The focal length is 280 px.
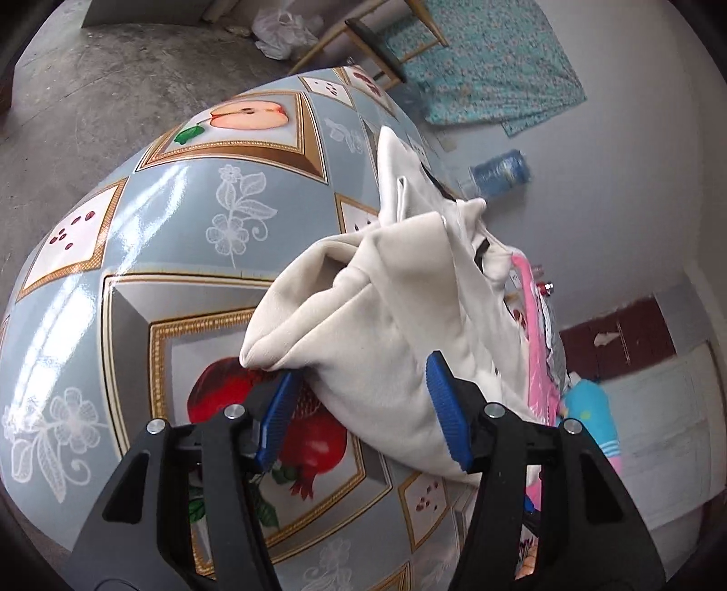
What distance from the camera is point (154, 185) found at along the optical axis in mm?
89

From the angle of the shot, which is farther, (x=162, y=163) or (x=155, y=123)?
(x=155, y=123)

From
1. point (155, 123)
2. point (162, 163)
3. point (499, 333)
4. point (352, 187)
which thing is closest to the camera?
point (162, 163)

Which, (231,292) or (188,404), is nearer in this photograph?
(188,404)

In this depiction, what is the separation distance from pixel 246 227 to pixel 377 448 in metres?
0.12

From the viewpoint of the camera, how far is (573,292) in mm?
2265

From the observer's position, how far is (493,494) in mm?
45

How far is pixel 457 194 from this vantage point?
48.7cm

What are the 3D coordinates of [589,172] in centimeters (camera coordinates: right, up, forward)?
(169.4, 88.5, 146.7)

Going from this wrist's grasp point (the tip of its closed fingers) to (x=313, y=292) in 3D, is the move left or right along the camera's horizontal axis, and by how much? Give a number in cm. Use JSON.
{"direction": "left", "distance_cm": 2.3}

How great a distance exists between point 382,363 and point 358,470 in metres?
0.06

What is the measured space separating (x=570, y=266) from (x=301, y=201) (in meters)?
2.75

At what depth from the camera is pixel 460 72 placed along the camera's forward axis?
1.32m

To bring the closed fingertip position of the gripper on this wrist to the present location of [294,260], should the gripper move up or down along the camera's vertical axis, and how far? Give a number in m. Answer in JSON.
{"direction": "up", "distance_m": 0.048}

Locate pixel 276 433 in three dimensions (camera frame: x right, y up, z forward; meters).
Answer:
(-0.027, -0.044, 0.074)

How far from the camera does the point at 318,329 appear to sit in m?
0.10

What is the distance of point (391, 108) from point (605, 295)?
3.08 meters

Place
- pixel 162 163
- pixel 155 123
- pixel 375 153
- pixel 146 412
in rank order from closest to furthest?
pixel 146 412, pixel 162 163, pixel 375 153, pixel 155 123

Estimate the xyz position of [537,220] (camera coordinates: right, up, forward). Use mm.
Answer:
(1395, 560, 1905)

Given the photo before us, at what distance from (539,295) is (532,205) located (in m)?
1.29

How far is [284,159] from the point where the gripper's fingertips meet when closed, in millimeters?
124

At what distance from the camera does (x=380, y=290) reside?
0.409ft

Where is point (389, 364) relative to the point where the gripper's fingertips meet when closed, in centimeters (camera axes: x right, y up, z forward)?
(1.1, 0.2, -1.3)

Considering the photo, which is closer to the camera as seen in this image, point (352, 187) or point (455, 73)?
point (352, 187)

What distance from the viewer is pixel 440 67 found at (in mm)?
1328

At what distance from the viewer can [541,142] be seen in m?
1.48

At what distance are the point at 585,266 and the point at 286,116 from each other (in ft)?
9.24
